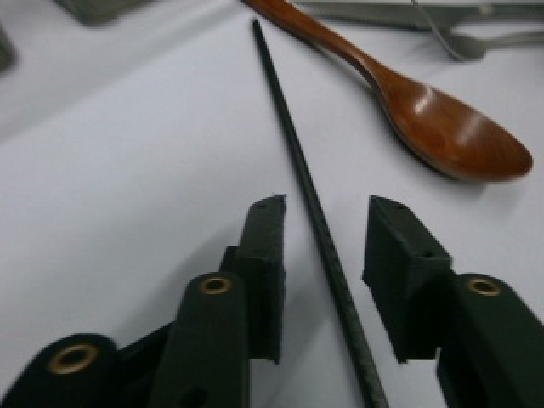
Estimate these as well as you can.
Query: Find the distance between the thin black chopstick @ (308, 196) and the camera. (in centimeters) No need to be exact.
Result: 14
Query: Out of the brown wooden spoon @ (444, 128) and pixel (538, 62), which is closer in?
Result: brown wooden spoon @ (444, 128)
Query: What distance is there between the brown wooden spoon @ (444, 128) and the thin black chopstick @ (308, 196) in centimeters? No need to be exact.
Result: 7
